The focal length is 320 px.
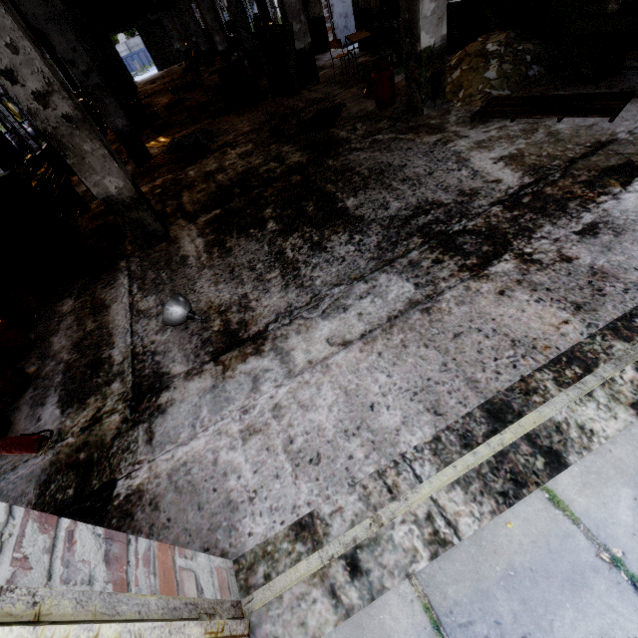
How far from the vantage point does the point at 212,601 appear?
1.71 metres

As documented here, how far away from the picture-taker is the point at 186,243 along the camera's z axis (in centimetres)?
546

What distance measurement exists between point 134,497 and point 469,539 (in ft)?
8.34

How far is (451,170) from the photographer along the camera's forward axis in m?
4.67

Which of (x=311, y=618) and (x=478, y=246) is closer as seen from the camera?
(x=311, y=618)

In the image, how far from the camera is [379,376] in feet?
9.04

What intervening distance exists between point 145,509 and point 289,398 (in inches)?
55.9

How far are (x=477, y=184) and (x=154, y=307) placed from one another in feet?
15.4

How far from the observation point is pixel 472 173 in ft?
14.6

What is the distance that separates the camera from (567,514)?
1907 millimetres

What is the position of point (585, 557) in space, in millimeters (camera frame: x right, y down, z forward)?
(1479, 1324, 1770)

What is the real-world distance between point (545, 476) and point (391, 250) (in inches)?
103

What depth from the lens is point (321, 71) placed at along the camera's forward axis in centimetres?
1185

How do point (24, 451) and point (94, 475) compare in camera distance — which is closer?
point (94, 475)

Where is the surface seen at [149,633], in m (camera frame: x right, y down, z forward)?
(-0.65, 1.21, 1.23)

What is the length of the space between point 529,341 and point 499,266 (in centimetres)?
94

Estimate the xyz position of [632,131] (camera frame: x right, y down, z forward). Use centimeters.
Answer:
(403, -241, 410)

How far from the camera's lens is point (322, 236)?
4.45 meters

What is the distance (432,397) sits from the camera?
2.51 metres

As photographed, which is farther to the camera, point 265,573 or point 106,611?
point 265,573

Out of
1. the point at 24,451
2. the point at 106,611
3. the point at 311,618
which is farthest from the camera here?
the point at 24,451

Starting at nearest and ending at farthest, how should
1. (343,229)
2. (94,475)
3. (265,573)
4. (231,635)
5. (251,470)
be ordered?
(231,635), (265,573), (251,470), (94,475), (343,229)

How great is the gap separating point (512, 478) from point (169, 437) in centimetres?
277
